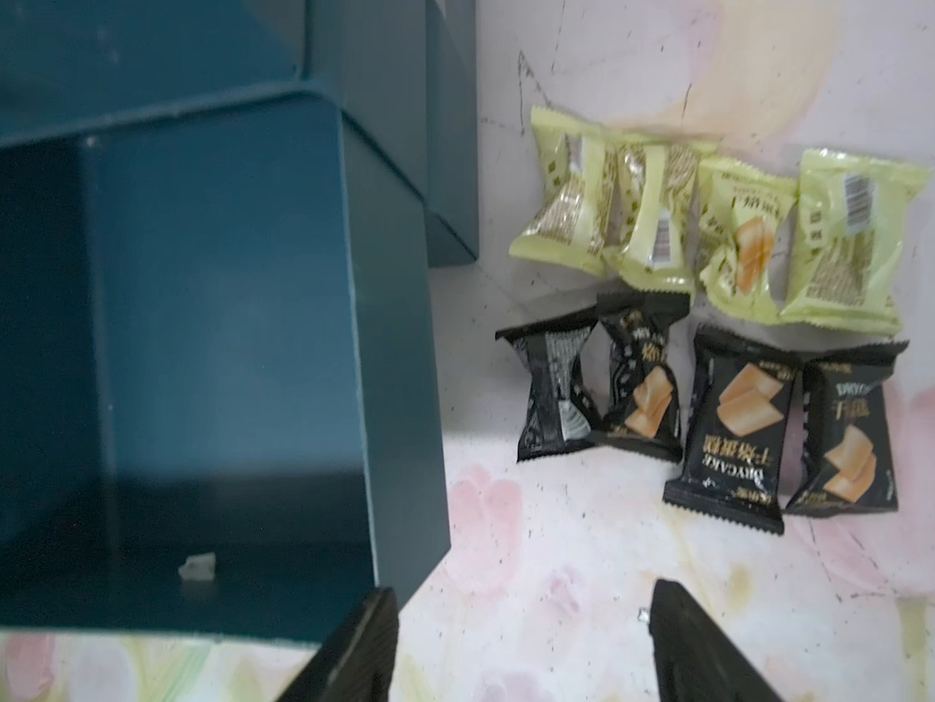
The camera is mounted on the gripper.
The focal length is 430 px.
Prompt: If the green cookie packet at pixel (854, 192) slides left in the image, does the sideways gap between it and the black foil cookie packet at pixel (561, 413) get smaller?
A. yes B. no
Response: A. yes

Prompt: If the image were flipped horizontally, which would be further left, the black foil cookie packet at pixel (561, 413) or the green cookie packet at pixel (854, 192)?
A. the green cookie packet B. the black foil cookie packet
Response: A. the green cookie packet

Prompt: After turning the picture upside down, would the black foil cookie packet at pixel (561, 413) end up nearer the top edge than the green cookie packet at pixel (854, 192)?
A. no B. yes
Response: B. yes

